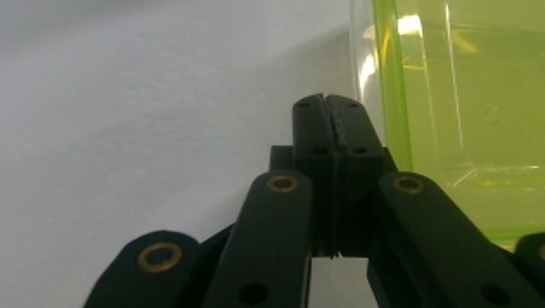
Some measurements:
<question>Calculate the distance from the green container at (519, 92) to the point at (263, 218).
(1) 4 centimeters
(2) 2 centimeters
(3) 8 centimeters
(4) 15 centimeters</question>
<answer>4</answer>
<question>Distance of the point at (464, 147) relative to the point at (66, 142)?
(1) 15 centimeters
(2) 4 centimeters
(3) 7 centimeters
(4) 31 centimeters</question>
<answer>1</answer>
<question>The point at (443, 153) to the point at (7, 239), how far?
(1) 8 centimeters
(2) 16 centimeters</question>
<answer>2</answer>
<question>How much distance separates the camera from the point at (263, 218)?
(1) 5 centimeters
(2) 3 centimeters
(3) 2 centimeters
(4) 7 centimeters</question>
<answer>4</answer>
<question>How far is it from the point at (230, 189) over to the point at (412, 146)?
(1) 28 centimeters
(2) 4 centimeters
(3) 14 centimeters
(4) 7 centimeters</question>
<answer>4</answer>
<question>please estimate depth for the point at (230, 189)
(1) 42 centimeters
(2) 8 centimeters
(3) 13 centimeters
(4) 24 centimeters</question>
<answer>3</answer>
<question>Depth estimate for the green container at (519, 92), please.
(1) 5 centimeters
(2) 9 centimeters
(3) 16 centimeters</question>
<answer>3</answer>
